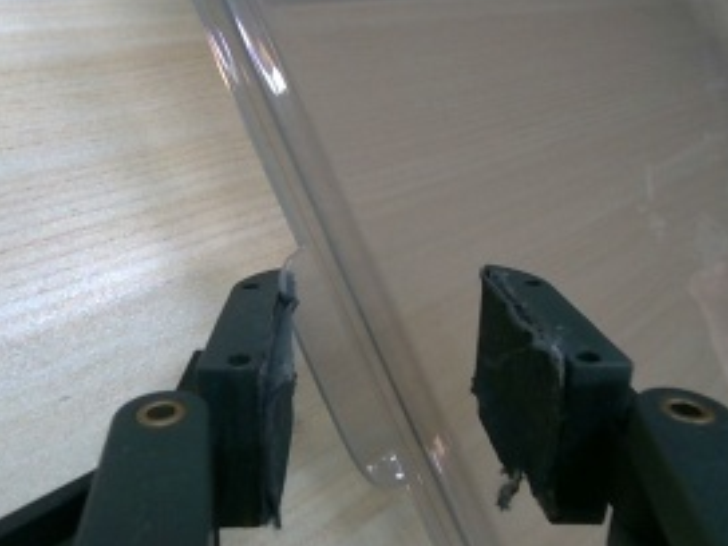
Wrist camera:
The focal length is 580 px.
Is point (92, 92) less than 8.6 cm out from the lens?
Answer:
No
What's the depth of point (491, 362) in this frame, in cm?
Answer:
Depth: 9.4 cm.
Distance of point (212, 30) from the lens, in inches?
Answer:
Around 5.3 in.
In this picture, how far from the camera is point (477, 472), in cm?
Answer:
Its depth is about 11.2 cm.
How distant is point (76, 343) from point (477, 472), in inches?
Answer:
3.1 in
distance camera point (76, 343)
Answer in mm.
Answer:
It's roughly 99 mm from the lens.
